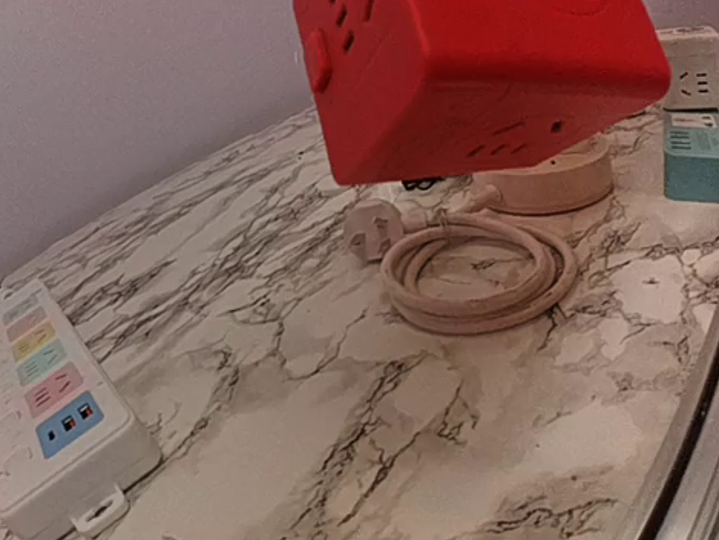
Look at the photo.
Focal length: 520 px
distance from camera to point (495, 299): 23.1 cm
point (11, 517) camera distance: 16.2 cm
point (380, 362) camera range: 23.5 cm
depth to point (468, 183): 39.2 cm
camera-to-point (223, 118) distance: 80.1 cm
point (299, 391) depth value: 23.2 cm
